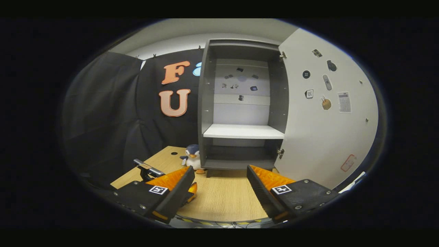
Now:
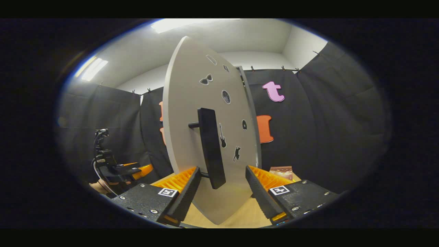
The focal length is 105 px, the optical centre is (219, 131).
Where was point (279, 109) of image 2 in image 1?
hidden
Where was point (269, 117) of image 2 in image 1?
hidden
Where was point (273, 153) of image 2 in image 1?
hidden
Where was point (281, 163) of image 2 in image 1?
hidden
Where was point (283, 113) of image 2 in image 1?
hidden
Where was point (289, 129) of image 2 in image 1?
hidden
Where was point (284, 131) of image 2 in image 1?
hidden
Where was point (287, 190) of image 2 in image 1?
on the gripper
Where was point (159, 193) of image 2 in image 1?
on the gripper
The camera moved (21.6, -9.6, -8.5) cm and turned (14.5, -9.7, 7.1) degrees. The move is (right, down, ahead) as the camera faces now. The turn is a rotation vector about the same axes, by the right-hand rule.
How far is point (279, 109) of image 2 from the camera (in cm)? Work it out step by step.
Match in image 1: hidden, so can't triangulate
Depth ~ 84.4 cm
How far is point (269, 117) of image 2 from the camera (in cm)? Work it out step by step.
Match in image 1: hidden, so can't triangulate
Depth ~ 86.1 cm
